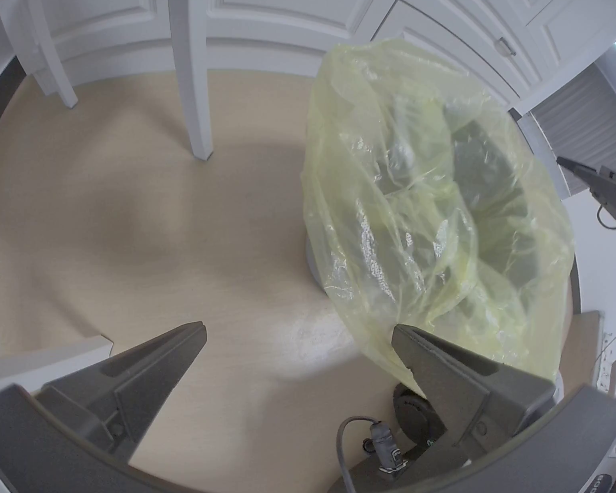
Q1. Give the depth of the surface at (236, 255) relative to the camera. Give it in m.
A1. 0.289 m

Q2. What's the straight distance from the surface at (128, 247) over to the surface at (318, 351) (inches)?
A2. 12.5 in

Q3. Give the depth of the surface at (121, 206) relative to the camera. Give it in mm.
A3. 241 mm

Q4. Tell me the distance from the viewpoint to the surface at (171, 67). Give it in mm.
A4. 299 mm

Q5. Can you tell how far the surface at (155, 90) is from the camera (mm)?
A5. 289 mm

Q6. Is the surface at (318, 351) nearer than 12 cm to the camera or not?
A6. no

